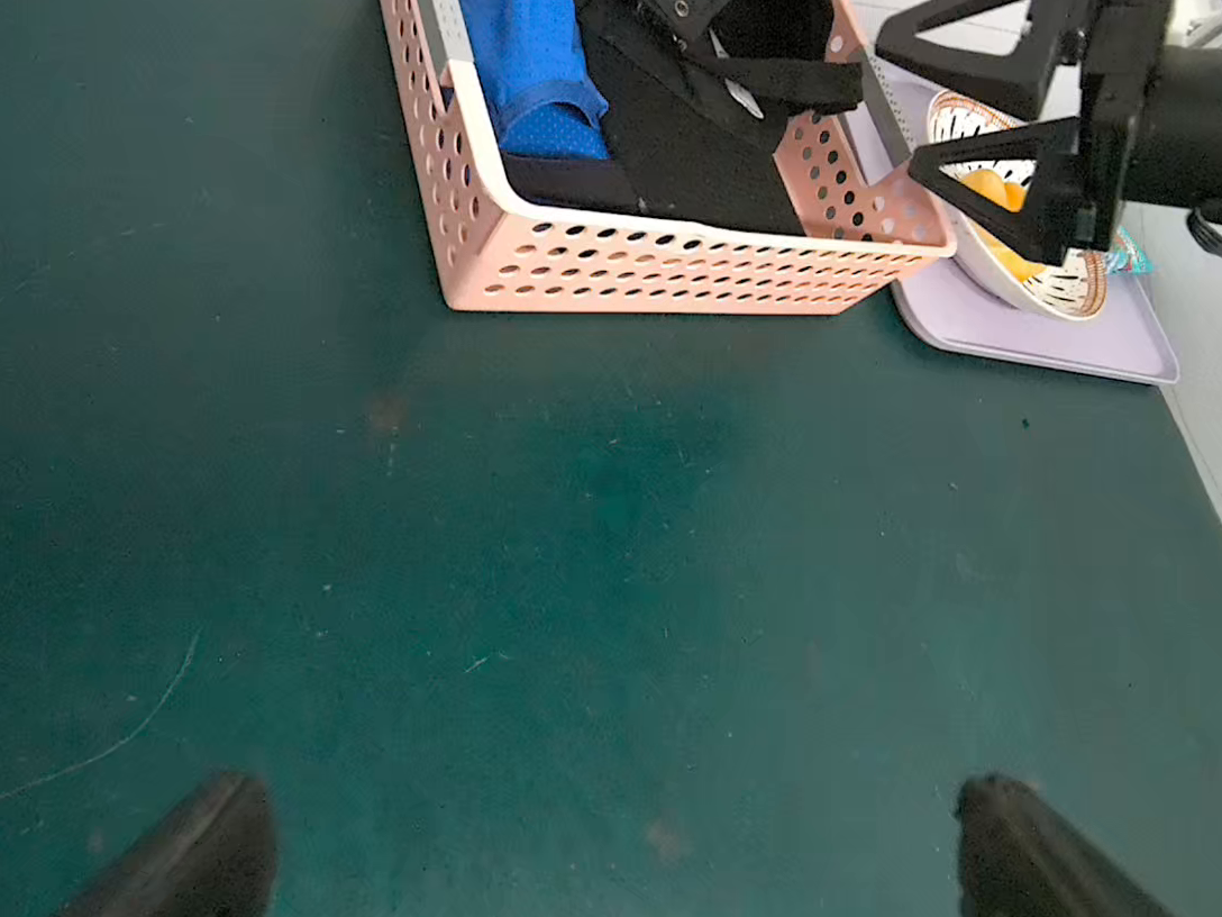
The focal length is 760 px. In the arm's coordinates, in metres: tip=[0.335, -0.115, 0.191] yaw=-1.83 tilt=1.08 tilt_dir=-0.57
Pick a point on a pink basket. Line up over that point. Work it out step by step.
Pink basket: at (523, 255)
Where the gripper would land: (316, 842)
Offset right in the image ≈ 0.032 m
Offset up in the image ≈ 0.187 m
Image right, in the arm's axes = (cos(yaw), sin(yaw)) = (cos(-1.83), sin(-1.83)) = (-0.256, -0.967)
Image up, in the arm's axes = (-sin(yaw), cos(yaw)) = (0.967, -0.256)
Move = offset right × image right + offset up × image up = 0.032 × (-0.256, -0.967) + 0.187 × (0.967, -0.256) = (0.173, -0.079) m
Goal = tip + move = (0.335, -0.115) + (0.173, -0.079) = (0.508, -0.194) m
Distance to move = √(0.173² + (-0.079)²) = 0.190 m
Lined up already (within 0.02 m)? 0.190 ≥ 0.02, so no
